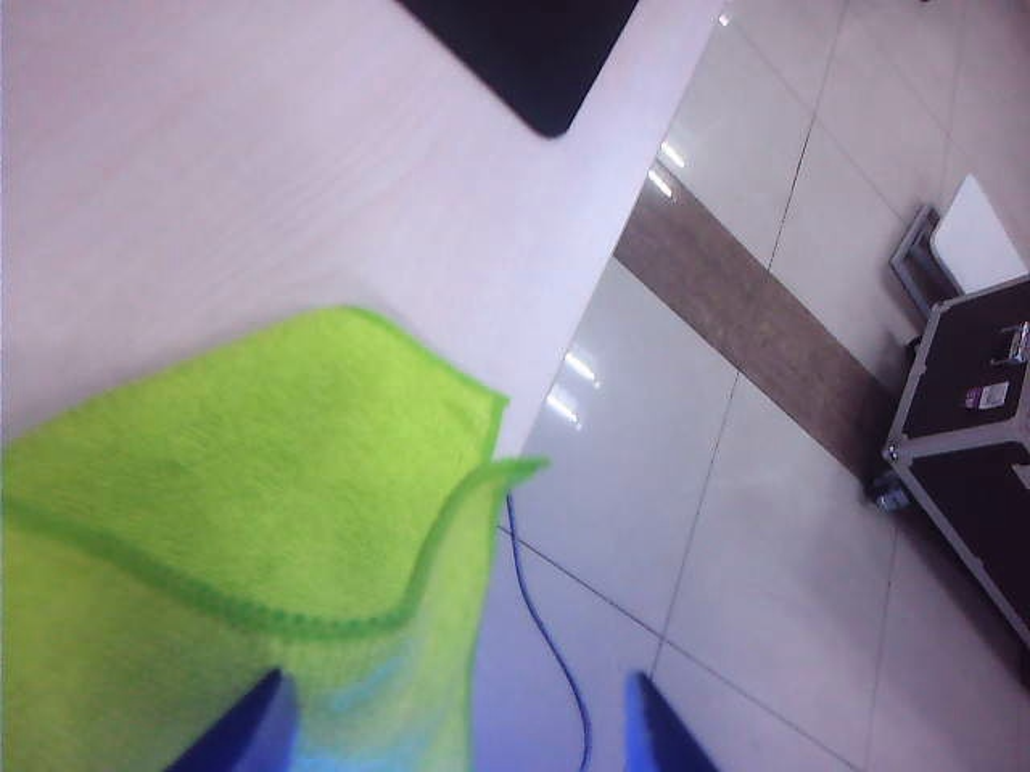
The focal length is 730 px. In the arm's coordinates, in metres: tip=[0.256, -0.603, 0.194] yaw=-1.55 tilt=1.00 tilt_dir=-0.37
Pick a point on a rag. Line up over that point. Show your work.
Rag: at (226, 531)
Spot straight below the gripper: (232, 674)
Error right in the image ≈ -0.009 m
Error up in the image ≈ 0.038 m
Image right, in the arm's axes = (cos(yaw), sin(yaw)) = (cos(-1.55), sin(-1.55)) = (0.021, -1.000)
Image up, in the arm's axes = (-sin(yaw), cos(yaw)) = (1.000, 0.021)
Move = error right × image right + error up × image up = -0.009 × (0.021, -1.000) + 0.038 × (1.000, 0.021) = (0.038, 0.010) m
Goal = tip + move = (0.256, -0.603) + (0.038, 0.010) = (0.294, -0.593) m
Distance to move = √(0.038² + 0.010²) = 0.039 m
Lined up to begin with (within 0.02 m)? 0.039 ≥ 0.02, so no
